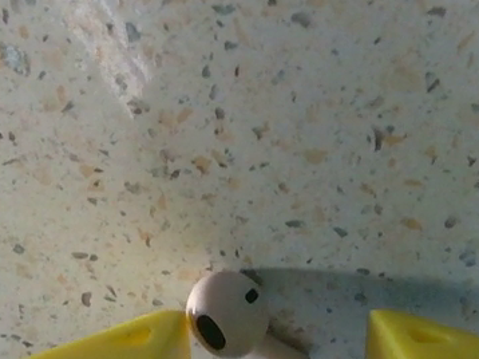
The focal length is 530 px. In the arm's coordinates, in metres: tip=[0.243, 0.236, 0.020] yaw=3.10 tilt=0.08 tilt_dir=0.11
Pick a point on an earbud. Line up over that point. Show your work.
Earbud: pixel (226, 307)
Spot straight below the gripper: (277, 312)
Error right in the image ~ -0.009 m
Error up in the image ~ 0.005 m
Image right, in the arm's axes = (cos(yaw), sin(yaw)) = (cos(3.10), sin(3.10)) = (-0.999, 0.042)
Image up, in the arm's axes = (-sin(yaw), cos(yaw)) = (-0.042, -0.999)
Move = error right * image right + error up * image up = -0.009 * (-0.999, 0.042) + 0.005 * (-0.042, -0.999) = (0.009, -0.005) m
Goal = tip + move = (0.243, 0.236) + (0.009, -0.005) = (0.252, 0.231) m
Length of the move = sqrt(0.009**2 + (-0.005)**2) = 0.010 m
Lined up to begin with (within 0.02 m)? 0.010 < 0.02, so yes
